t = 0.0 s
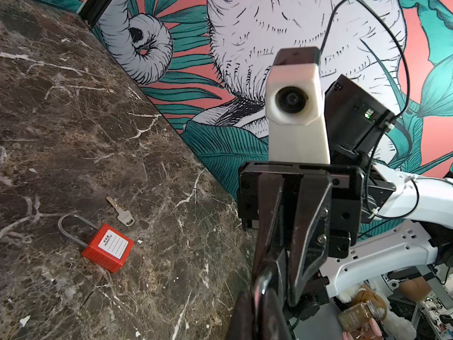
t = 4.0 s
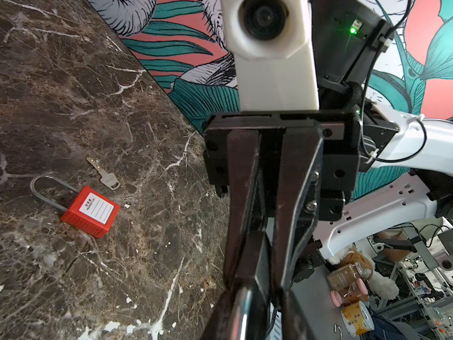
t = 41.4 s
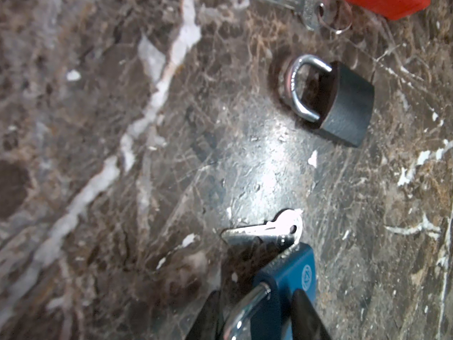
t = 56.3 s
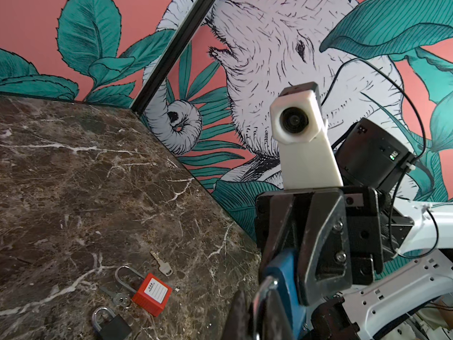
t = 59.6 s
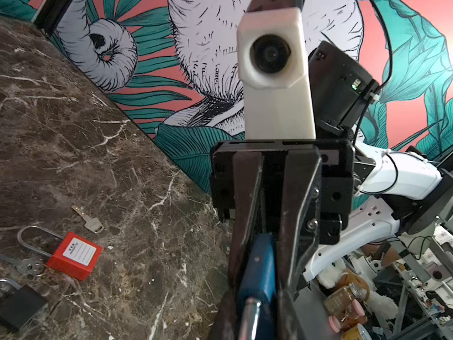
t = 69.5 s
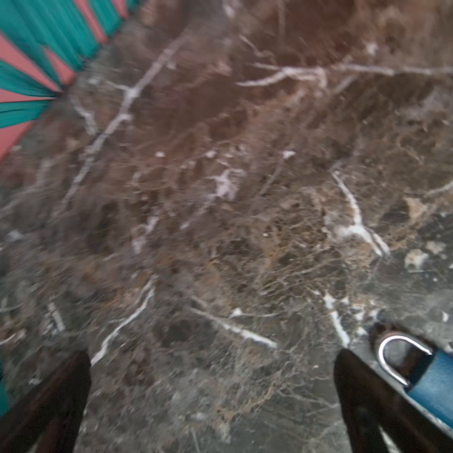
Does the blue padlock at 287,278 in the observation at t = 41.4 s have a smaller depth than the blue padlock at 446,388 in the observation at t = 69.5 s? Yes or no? yes
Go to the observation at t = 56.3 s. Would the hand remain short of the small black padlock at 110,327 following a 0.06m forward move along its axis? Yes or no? yes
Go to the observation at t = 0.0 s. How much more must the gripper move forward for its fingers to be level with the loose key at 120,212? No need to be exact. about 0.24m
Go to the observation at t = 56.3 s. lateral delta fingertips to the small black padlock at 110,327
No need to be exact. 0.18m to the left
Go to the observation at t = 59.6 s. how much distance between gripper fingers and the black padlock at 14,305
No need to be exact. about 0.28m
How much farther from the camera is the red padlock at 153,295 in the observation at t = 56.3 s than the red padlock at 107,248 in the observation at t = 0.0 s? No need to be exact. 0.06m
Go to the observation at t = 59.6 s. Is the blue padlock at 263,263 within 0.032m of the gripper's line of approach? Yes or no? yes
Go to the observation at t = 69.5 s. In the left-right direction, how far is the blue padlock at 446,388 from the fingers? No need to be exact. 0.16m to the right
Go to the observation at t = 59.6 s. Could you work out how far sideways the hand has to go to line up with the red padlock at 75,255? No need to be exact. 0.22m to the left
